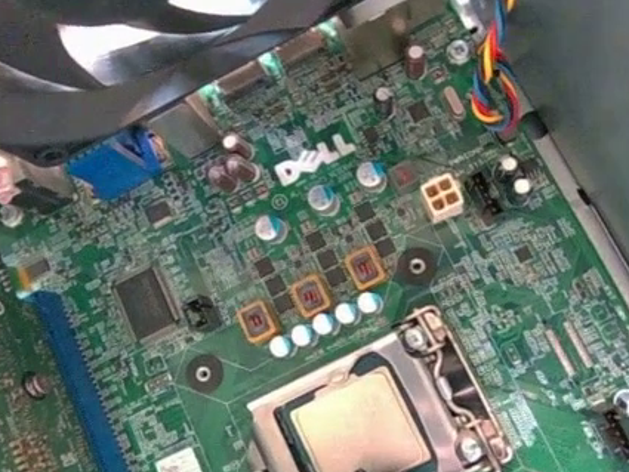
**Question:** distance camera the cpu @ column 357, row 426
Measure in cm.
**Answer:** 16.8

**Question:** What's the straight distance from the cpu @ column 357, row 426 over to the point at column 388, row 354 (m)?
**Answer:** 0.023

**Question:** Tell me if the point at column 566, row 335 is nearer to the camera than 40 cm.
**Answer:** Yes

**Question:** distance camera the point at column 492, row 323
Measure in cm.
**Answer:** 17.3

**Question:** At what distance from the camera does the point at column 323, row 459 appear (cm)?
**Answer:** 16.9

